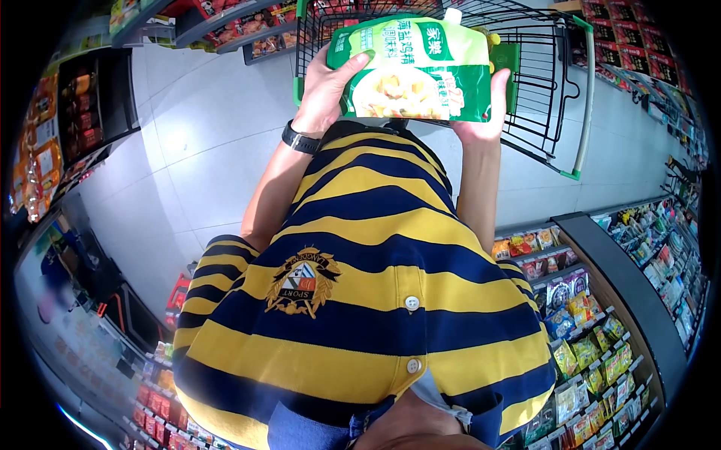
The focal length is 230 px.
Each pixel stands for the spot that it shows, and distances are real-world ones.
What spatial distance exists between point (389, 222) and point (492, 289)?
0.129 m

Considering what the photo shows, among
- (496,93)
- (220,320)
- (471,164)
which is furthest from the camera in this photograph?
(471,164)

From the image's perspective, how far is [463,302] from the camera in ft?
0.599

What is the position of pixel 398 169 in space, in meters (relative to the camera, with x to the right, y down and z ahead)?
(0.049, -0.071, 0.307)

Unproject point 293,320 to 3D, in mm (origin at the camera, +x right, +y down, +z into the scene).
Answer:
(-53, 75, 161)

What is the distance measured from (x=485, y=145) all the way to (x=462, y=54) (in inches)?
5.06

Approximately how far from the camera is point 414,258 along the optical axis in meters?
0.198

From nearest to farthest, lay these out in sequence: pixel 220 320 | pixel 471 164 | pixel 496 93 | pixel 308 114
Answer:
pixel 220 320 < pixel 496 93 < pixel 308 114 < pixel 471 164

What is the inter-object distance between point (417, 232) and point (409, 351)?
0.378 feet

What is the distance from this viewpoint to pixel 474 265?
0.227m

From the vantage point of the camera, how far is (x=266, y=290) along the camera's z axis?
0.191 metres

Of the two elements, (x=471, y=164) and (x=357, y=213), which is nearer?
(x=357, y=213)

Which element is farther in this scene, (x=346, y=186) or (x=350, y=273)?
(x=346, y=186)

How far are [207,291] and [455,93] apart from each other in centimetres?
37.0

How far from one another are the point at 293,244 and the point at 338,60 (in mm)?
251

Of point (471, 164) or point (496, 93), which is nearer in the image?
point (496, 93)

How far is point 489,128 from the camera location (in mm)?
246

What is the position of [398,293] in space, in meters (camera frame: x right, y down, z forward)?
(0.027, 0.054, 0.170)

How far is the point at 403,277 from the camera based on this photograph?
0.180 metres

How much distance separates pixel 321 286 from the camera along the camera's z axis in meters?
0.181

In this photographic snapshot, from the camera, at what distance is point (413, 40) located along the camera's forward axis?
225 mm

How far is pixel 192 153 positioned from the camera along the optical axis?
1256 millimetres

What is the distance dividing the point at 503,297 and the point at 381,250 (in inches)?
5.43
